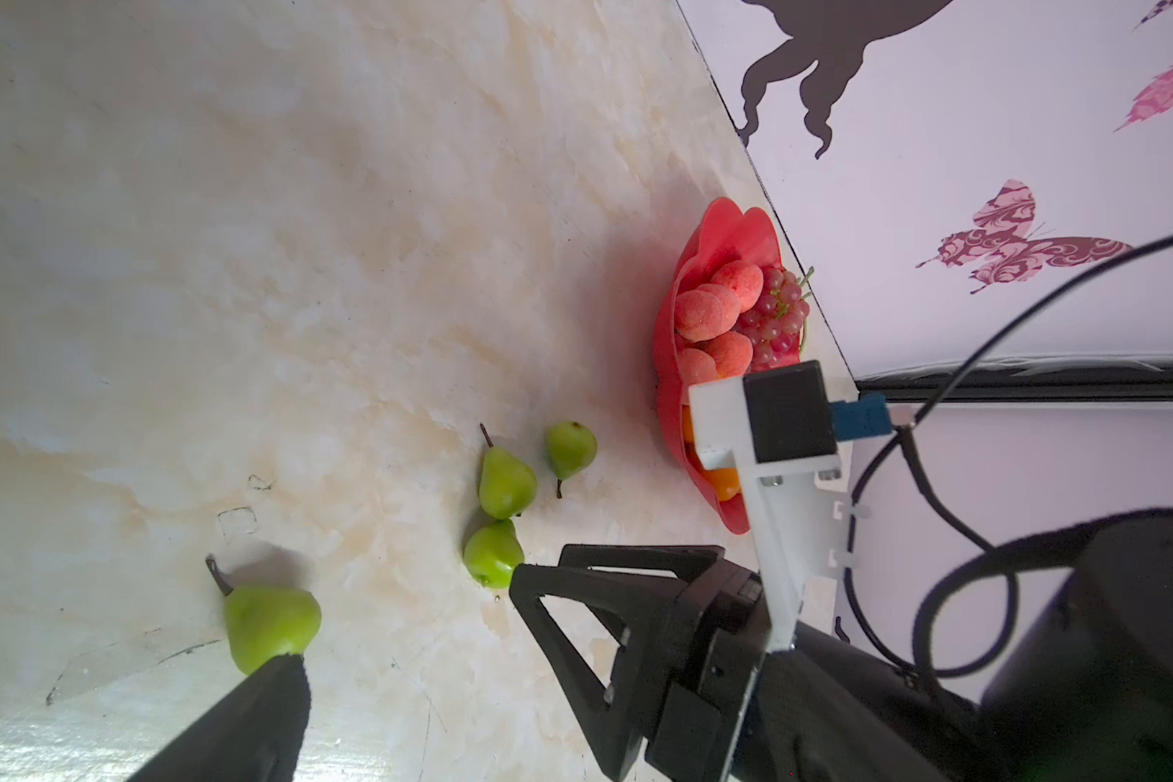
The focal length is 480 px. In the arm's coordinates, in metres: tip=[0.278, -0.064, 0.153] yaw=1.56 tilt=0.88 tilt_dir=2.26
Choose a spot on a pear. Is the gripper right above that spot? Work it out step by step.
Pear: pixel (506, 490)
Where the gripper would land: (286, 555)
Offset right in the image ≈ 0.099 m
Offset up in the image ≈ 0.020 m
Image right, in the arm's axes = (cos(yaw), sin(yaw)) = (cos(1.56), sin(1.56)) = (0.011, 1.000)
Image up, in the arm's axes = (-sin(yaw), cos(yaw)) = (-1.000, 0.011)
Move = offset right × image right + offset up × image up = 0.099 × (0.011, 1.000) + 0.020 × (-1.000, 0.011) = (-0.019, 0.099) m
Target = tip + move = (0.278, -0.064) + (-0.019, 0.099) = (0.259, 0.035) m
Distance to move = √((-0.019)² + 0.099²) = 0.101 m
Lined up (within 0.02 m)? 0.101 ≥ 0.02, so no
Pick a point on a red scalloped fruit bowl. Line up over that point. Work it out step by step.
Red scalloped fruit bowl: pixel (732, 235)
Where the gripper would land: (286, 555)
Offset right in the image ≈ 0.339 m
Offset up in the image ≈ 0.206 m
Image right, in the arm's axes = (cos(yaw), sin(yaw)) = (cos(1.56), sin(1.56)) = (0.011, 1.000)
Image up, in the arm's axes = (-sin(yaw), cos(yaw)) = (-1.000, 0.011)
Move = offset right × image right + offset up × image up = 0.339 × (0.011, 1.000) + 0.206 × (-1.000, 0.011) = (-0.202, 0.341) m
Target = tip + move = (0.278, -0.064) + (-0.202, 0.341) = (0.076, 0.277) m
Distance to move = √((-0.202)² + 0.341²) = 0.396 m
Already lined up (within 0.02 m)? 0.396 ≥ 0.02, so no
